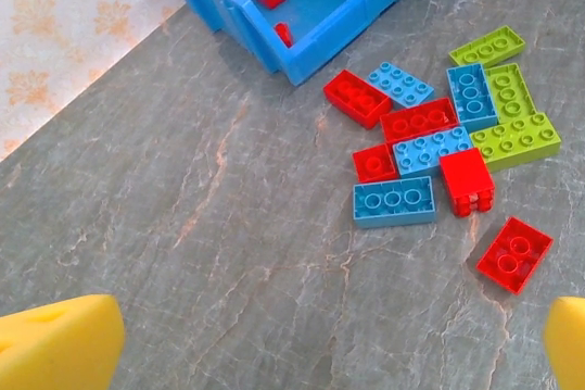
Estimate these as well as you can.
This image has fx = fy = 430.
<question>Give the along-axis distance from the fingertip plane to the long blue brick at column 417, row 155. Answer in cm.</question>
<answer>~25.8 cm</answer>
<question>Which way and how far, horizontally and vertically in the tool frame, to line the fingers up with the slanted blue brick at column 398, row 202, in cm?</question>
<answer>5.2 cm to the right; 10.6 cm down</answer>
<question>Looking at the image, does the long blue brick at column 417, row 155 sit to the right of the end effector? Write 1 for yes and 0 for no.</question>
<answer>1</answer>
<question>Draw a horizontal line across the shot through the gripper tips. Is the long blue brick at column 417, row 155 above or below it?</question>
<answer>above</answer>
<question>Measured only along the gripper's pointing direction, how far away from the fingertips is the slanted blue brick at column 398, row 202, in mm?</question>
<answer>~219 mm</answer>
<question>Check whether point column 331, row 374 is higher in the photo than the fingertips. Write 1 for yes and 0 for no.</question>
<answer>0</answer>
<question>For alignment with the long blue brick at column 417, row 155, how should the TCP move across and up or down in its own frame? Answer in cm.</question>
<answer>7.1 cm to the right; 8.4 cm down</answer>
